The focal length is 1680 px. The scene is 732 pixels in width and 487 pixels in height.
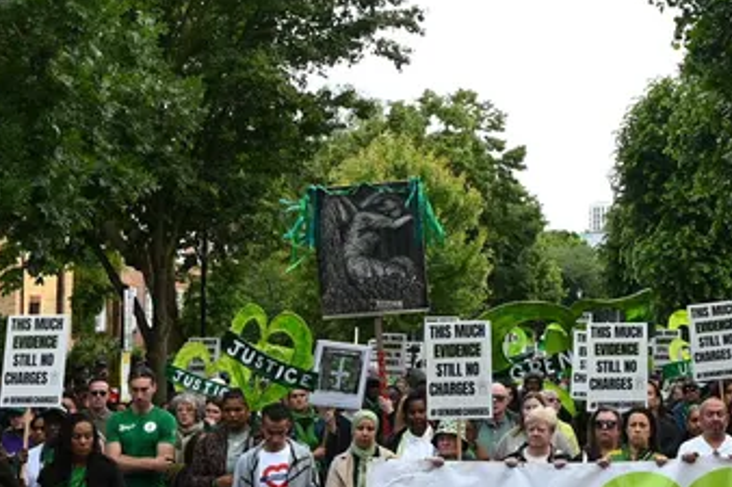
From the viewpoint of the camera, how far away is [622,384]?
14.8 metres

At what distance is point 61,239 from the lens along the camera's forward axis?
20.2 meters

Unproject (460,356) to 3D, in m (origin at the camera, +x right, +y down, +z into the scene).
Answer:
(0.72, 0.86, 12.88)

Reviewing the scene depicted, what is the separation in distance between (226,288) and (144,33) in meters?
26.1

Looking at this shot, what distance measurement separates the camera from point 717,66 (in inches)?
795

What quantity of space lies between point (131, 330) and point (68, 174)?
3565 centimetres

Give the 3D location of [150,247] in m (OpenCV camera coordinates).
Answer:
(-4.28, 0.09, 33.82)

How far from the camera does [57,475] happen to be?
35.2ft

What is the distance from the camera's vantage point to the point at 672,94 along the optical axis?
48316 mm

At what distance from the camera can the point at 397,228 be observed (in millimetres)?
17595

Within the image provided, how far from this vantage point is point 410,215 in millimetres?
17358

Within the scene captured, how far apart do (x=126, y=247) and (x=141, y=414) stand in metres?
21.5

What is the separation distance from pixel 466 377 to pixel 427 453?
1747 millimetres

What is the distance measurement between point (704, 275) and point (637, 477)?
141 ft

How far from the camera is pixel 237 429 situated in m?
12.3

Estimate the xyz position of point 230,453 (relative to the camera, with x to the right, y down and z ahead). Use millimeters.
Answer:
(-981, 1524, 12237)

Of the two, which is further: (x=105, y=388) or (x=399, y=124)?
(x=399, y=124)

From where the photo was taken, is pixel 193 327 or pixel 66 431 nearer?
pixel 66 431

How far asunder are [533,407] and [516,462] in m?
0.95

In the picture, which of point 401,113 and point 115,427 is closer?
point 115,427

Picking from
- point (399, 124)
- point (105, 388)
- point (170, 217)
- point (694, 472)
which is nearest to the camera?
point (694, 472)

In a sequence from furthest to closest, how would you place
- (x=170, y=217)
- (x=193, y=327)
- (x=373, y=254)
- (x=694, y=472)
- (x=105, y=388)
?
(x=193, y=327)
(x=170, y=217)
(x=373, y=254)
(x=105, y=388)
(x=694, y=472)

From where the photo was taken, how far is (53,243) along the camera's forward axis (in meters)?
20.3
